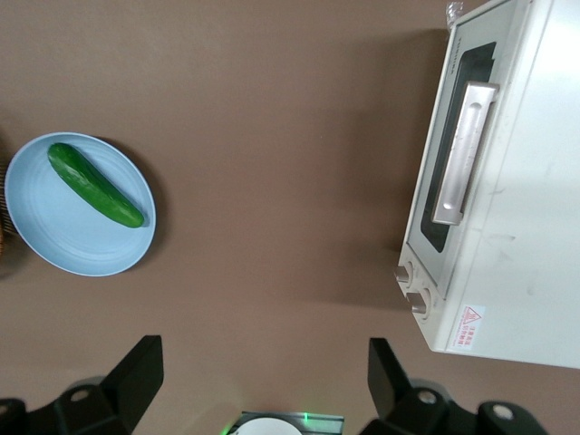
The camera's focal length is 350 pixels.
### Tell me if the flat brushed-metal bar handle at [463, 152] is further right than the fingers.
yes

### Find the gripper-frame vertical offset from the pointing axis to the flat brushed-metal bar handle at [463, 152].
up 9.2 centimeters

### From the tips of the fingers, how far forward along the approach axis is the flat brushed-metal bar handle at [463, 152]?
approximately 18.0 centimeters

